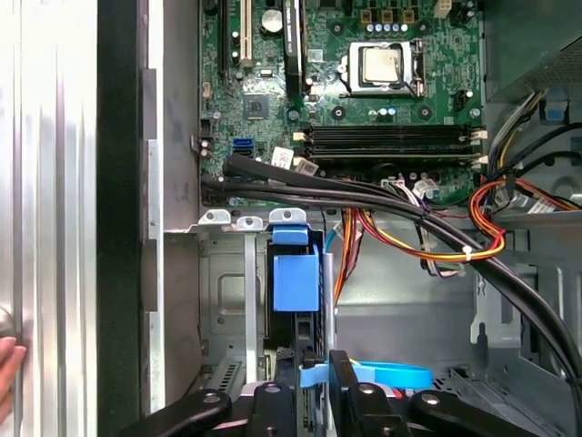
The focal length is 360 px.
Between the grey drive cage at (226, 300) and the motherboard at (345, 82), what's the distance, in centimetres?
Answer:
Around 21.6 cm.
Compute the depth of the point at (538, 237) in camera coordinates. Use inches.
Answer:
Roughly 9.5 in from the viewpoint.
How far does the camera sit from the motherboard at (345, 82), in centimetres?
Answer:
About 30.8 cm from the camera.
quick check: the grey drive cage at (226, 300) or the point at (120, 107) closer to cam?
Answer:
The nearer one is the point at (120, 107).
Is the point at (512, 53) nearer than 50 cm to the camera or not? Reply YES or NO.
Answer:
YES.
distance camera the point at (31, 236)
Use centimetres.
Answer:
About 32.8 cm.
